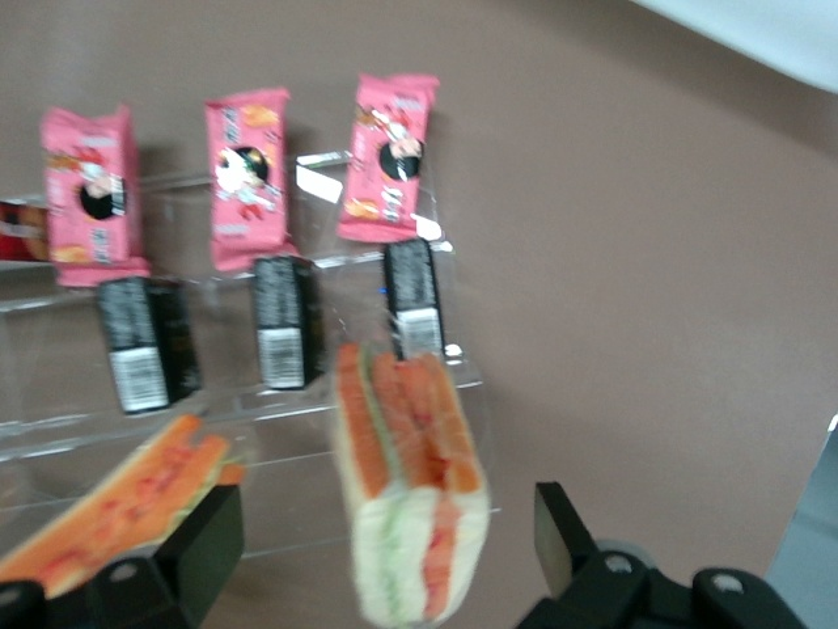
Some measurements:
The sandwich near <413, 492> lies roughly 1.1cm from the fingertips.
